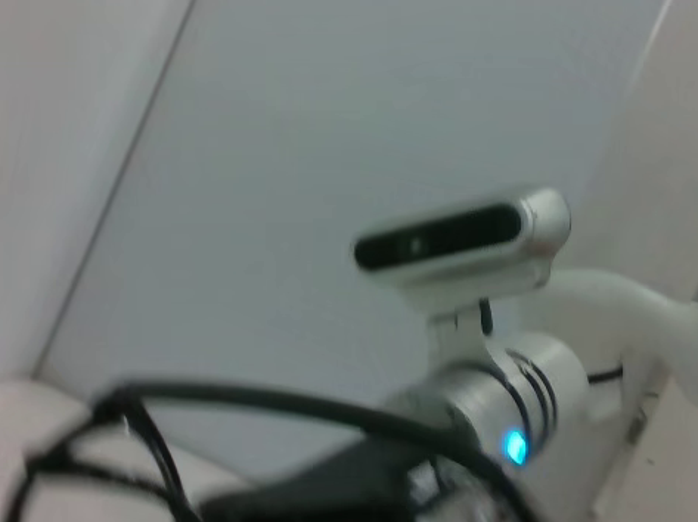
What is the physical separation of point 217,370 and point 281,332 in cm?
6.9

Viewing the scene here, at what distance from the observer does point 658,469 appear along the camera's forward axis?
1.805m

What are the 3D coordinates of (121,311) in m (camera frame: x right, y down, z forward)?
(-0.210, 0.047, 0.833)

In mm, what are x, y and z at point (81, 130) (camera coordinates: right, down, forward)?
(-218, -107, 740)

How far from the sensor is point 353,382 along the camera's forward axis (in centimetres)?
80.0

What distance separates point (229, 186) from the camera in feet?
2.694

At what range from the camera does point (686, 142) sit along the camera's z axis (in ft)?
5.454

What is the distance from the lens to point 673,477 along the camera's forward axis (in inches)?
70.52

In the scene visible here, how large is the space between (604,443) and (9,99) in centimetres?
149.8

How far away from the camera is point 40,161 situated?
698 millimetres

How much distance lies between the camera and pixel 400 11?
803 millimetres

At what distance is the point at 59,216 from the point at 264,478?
29.3 centimetres

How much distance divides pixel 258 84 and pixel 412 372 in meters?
0.295

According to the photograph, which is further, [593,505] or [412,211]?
[593,505]

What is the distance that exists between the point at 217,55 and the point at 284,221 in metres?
0.166

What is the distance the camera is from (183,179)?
0.828m

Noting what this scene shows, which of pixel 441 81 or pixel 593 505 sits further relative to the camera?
pixel 593 505

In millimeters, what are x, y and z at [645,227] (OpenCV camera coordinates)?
(541, -61, 1649)

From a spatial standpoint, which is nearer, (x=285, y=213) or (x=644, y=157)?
(x=285, y=213)

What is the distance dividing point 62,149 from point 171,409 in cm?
25.6

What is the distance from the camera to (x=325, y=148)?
0.808 m
